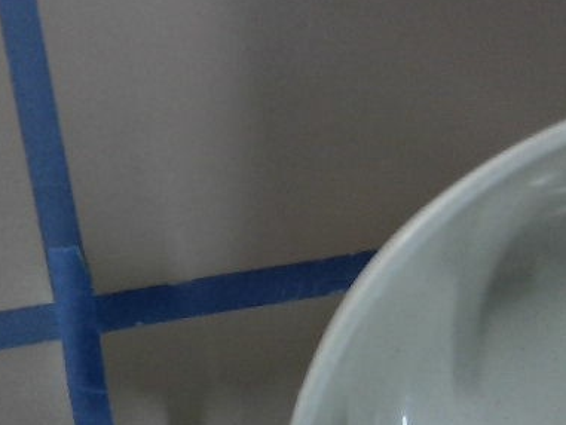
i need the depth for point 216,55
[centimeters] approximately 17.8 cm
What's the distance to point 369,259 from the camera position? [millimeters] approximately 184 mm
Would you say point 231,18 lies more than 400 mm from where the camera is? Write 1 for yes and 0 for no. 0
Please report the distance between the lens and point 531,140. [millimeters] approximately 183 mm
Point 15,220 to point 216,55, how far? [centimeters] approximately 6.7 cm
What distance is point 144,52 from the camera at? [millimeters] approximately 177 mm
